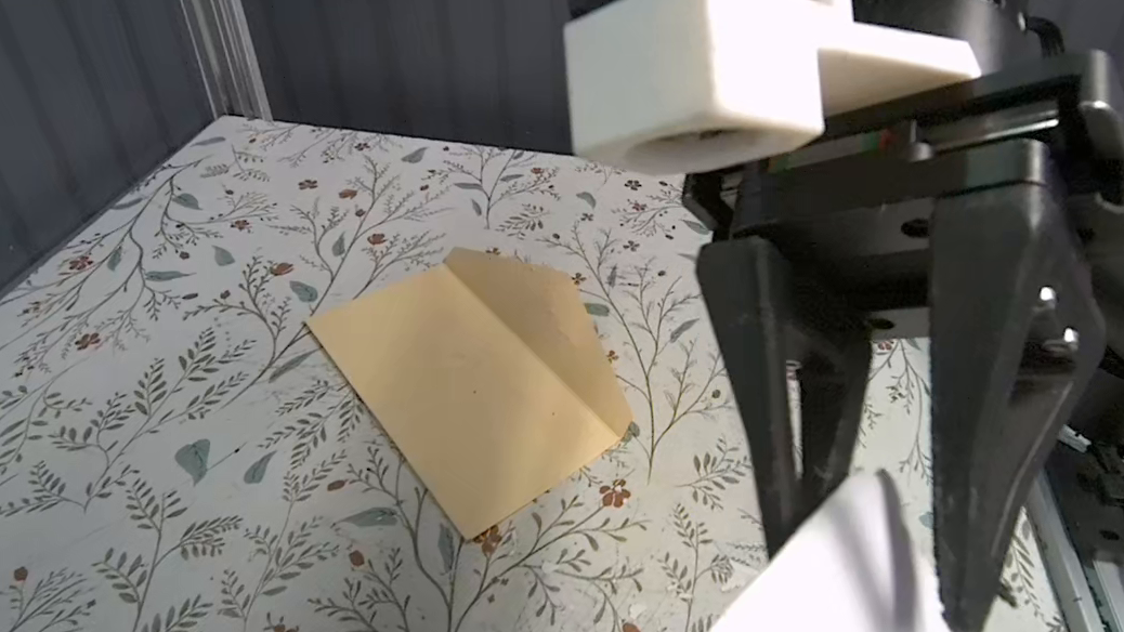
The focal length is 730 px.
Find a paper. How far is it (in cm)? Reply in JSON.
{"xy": [472, 355], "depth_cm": 51.0}
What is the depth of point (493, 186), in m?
0.673
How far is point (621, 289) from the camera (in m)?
0.579
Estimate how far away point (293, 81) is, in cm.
76.7
